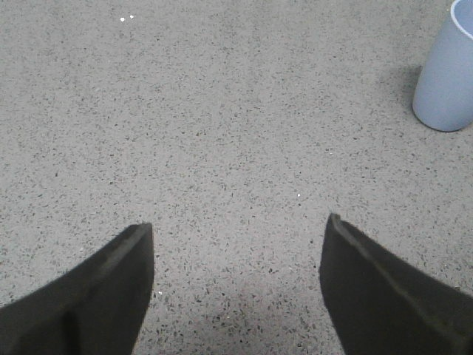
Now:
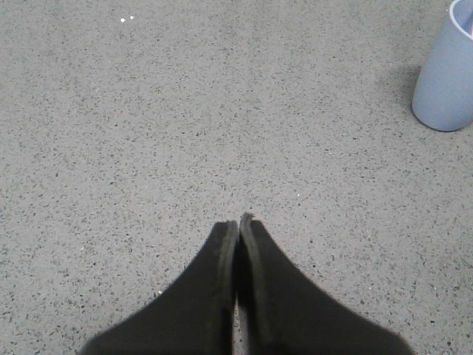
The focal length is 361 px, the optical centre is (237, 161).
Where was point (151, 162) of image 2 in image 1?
[151, 162]
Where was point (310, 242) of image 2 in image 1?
[311, 242]
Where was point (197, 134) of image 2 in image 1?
[197, 134]
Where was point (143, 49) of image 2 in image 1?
[142, 48]
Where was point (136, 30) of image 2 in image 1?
[136, 29]
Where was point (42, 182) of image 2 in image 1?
[41, 182]
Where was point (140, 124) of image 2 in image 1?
[139, 124]
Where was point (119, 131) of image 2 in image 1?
[119, 130]
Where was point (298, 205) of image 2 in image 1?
[299, 205]
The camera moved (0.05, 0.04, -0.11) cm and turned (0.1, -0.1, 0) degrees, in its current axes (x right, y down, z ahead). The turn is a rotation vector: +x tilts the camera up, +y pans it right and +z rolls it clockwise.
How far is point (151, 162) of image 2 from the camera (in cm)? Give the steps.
Same point in image 1: (151, 162)
Lens distortion: small
With the camera's turn undone = (151, 162) rotated by (-0.1, 0.1, 0) degrees = (152, 163)
Disparity in x = 152 - 151 = 1 px, too small to triangulate
Depth ~ 32.6 cm
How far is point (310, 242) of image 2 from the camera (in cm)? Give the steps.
Same point in image 1: (311, 242)
Lens distortion: small
With the camera's turn undone = (311, 242) rotated by (-0.1, 0.1, 0) degrees = (312, 243)
Disparity in x = 312 - 310 = 2 px, too small to triangulate
Depth ~ 28.7 cm
